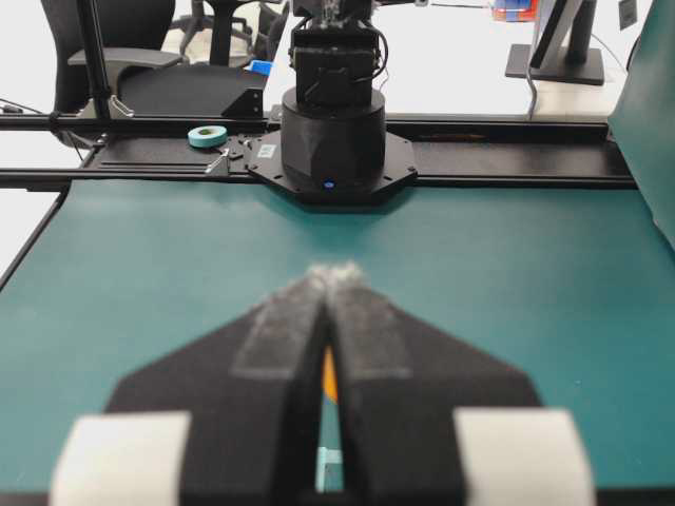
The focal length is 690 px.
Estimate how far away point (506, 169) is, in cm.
85.7
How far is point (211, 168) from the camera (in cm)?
81.8
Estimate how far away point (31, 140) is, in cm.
91.8
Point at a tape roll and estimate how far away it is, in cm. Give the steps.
Location: (207, 135)
Edges: (187, 137), (227, 137)
Span in the image = 227 - 187 = 40 px
True span: about 5.1 cm
Distance from the camera = focal length * true span / span in the image = 690 * 5.1 / 40 = 88.0 cm
